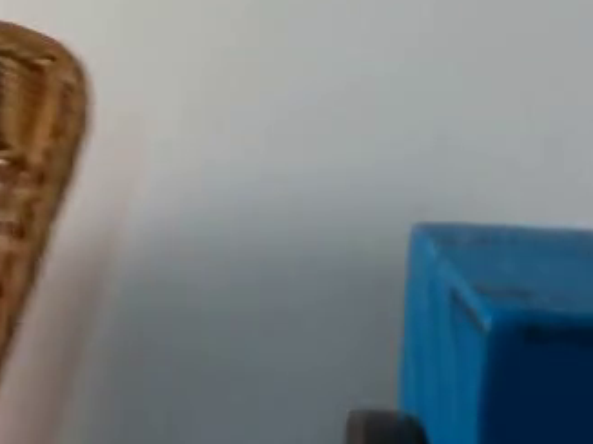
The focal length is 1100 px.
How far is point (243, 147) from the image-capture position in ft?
1.764

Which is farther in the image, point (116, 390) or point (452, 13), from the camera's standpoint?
point (452, 13)

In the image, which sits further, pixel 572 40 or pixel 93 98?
pixel 93 98

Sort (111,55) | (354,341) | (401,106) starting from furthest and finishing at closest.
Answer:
(111,55) > (401,106) > (354,341)

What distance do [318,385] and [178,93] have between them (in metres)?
0.173

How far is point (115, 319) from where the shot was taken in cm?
51.3

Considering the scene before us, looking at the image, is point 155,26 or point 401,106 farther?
point 155,26

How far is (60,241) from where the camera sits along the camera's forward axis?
0.538 metres

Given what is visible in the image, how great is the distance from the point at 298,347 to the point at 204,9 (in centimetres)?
19.7

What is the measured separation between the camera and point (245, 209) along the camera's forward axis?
52.2cm

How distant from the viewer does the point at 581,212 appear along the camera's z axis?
0.486 metres

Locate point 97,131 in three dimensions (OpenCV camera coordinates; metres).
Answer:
(-0.102, -0.047, 0.562)

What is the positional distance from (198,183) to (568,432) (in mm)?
449

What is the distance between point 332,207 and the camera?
20.19 inches

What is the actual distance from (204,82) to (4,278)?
172mm

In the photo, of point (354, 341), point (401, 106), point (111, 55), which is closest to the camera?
point (354, 341)

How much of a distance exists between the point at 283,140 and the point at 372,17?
3.11 inches

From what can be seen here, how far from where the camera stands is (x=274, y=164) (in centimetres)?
53.0

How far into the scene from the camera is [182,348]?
49.9 centimetres

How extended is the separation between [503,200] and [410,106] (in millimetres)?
66

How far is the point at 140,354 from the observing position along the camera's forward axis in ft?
1.649

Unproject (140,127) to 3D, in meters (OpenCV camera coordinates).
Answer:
(-0.079, -0.048, 0.556)

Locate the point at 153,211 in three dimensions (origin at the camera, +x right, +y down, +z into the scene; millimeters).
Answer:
(-70, -5, 534)
